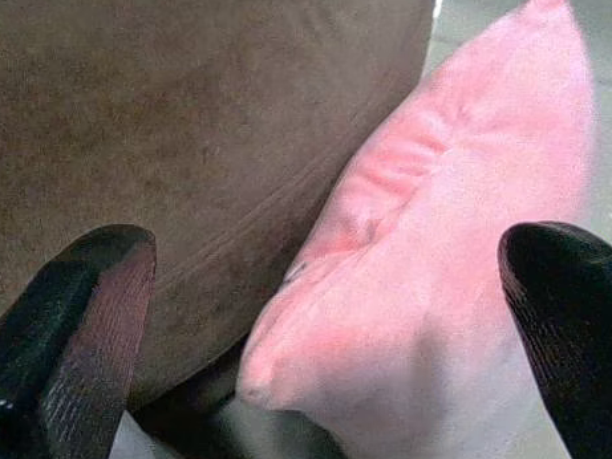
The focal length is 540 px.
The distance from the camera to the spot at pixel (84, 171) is 22.6 cm.
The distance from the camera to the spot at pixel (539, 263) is 9.2 cm.
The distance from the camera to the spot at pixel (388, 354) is 22.1 cm.
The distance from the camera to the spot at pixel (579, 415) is 8.1 cm.
